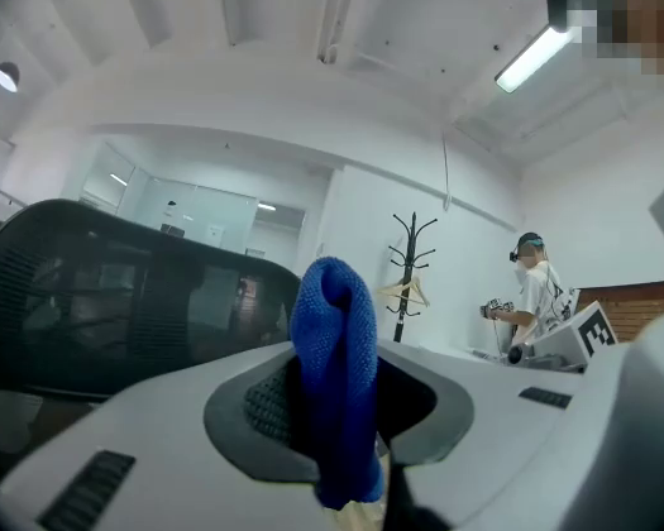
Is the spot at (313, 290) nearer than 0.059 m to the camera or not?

No

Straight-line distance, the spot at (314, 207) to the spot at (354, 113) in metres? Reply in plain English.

About 2.04 m, straight-line.

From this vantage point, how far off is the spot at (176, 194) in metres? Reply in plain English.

The camera is 2.93 m from the spot at (176, 194).

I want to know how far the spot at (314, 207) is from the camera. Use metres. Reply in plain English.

The spot at (314, 207) sits about 3.42 m away.

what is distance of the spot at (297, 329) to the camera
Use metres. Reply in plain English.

I'd estimate 0.08 m.

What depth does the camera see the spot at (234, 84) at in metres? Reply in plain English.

The spot at (234, 84) sits about 1.29 m away.

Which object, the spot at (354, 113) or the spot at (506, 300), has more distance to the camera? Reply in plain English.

That's the spot at (506, 300).

